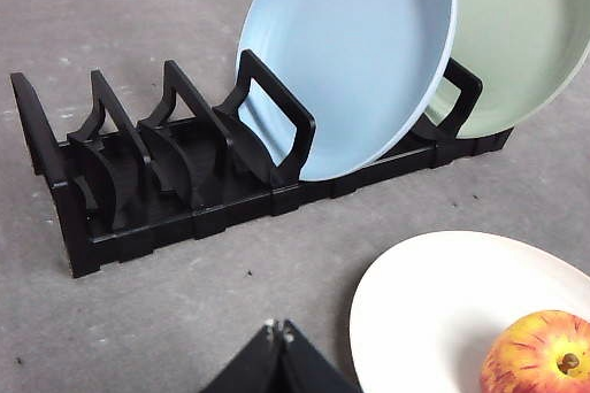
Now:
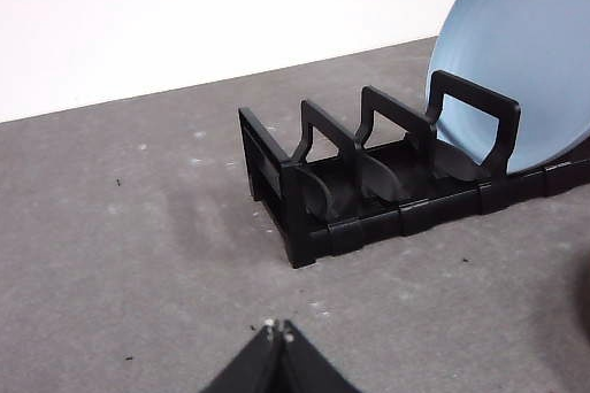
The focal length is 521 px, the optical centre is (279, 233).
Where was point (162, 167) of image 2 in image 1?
out of view
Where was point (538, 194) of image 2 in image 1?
[326, 195]
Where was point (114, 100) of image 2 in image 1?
out of view
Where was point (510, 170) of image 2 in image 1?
[302, 179]
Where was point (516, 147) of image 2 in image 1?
[311, 153]
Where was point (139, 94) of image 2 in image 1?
out of view
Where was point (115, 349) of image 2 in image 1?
out of view
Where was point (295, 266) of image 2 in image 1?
[75, 274]
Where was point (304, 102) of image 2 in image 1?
[94, 73]
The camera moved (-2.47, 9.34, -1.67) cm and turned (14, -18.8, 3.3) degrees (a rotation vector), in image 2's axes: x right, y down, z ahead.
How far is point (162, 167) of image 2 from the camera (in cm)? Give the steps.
In image 1: out of view, so can't triangulate
Depth by eye ~ 53.2 cm
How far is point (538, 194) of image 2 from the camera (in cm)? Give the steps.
In image 1: (326, 195)
Lens distortion: small
With the camera's turn undone = (326, 195) rotated by (-14, 18.8, -3.3) degrees = (514, 318)
Parallax in y = 318 - 194 = 124 px
Pixels from centre = 318 - 233 = 85 px
Depth = (focal length * move down - pixels from centre * move ahead) / parallax = (521 * 9.34 - 85 * (-1.67)) / 124 = (4866.14 - (-141.95)) / 124 = 5008.09 / 124 = 40.4 cm
